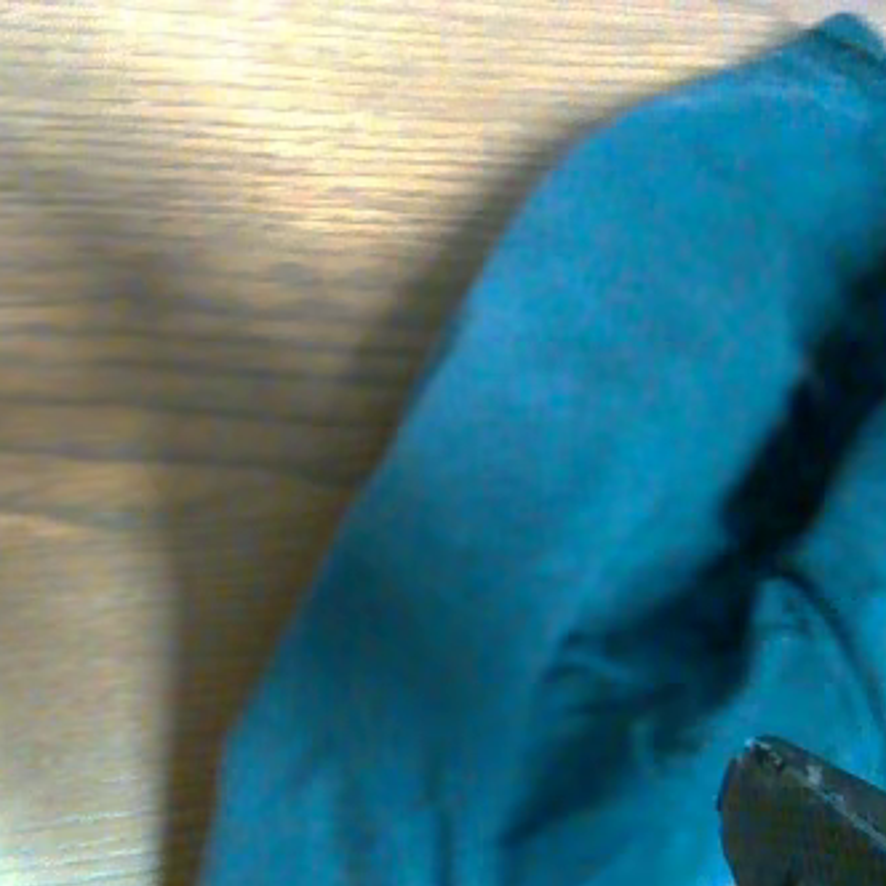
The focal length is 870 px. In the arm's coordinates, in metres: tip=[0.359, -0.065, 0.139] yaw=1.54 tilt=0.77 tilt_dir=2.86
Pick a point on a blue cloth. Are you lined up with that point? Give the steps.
Blue cloth: pixel (583, 615)
Where the gripper would land if lowered straight down: (214, 762)
Gap right in the picture ≈ 0.080 m
Gap up in the picture ≈ 0.032 m
Picture right, in the arm's axes = (cos(yaw), sin(yaw)) = (cos(1.54), sin(1.54)) = (0.031, 1.000)
Picture up, in the arm's axes = (-sin(yaw), cos(yaw)) = (-1.000, 0.031)
Move = gap right * picture right + gap up * picture up = 0.080 * (0.031, 1.000) + 0.032 * (-1.000, 0.031) = (-0.030, 0.081) m
New position = tip + move = (0.359, -0.065) + (-0.030, 0.081) = (0.329, 0.016) m
Distance to move = sqrt((-0.030)^2 + 0.081^2) = 0.086 m
Lined up (within 0.02 m)? 0.086 >= 0.02, so no
